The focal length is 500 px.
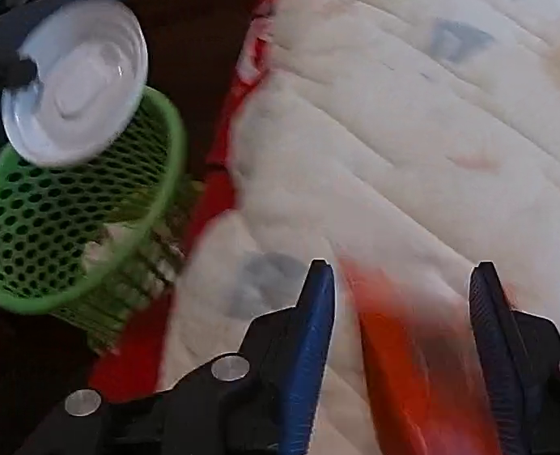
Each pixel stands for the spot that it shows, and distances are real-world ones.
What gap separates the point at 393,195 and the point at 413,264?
3.9cm

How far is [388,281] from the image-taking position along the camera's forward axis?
21.8 cm

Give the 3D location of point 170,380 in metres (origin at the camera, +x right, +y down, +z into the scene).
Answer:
(-0.065, 0.087, 0.271)

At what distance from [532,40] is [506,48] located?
1.00 inches

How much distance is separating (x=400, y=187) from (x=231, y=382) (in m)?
0.179

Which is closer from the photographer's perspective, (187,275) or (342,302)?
(342,302)

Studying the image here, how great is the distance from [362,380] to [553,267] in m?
0.097

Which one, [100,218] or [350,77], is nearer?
[350,77]

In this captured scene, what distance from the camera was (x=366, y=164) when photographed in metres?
0.254

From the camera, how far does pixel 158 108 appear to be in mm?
483

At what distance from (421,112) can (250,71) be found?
0.839ft

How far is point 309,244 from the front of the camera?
0.241 m

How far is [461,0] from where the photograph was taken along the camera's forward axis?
1.041ft

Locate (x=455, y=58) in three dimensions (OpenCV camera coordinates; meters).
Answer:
(0.108, -0.105, 0.284)

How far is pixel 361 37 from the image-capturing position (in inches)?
12.27

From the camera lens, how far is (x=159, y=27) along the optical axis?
1.457 metres

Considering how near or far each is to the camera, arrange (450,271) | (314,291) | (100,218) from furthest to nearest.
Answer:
(100,218) > (450,271) > (314,291)

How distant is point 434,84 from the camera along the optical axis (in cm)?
27.3

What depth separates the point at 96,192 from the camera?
2.103 feet

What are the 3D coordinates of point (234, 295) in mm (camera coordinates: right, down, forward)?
(-24, 35, 251)

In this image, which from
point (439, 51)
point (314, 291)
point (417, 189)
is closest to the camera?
point (314, 291)

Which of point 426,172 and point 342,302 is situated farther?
point 426,172

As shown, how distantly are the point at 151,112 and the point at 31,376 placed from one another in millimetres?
704
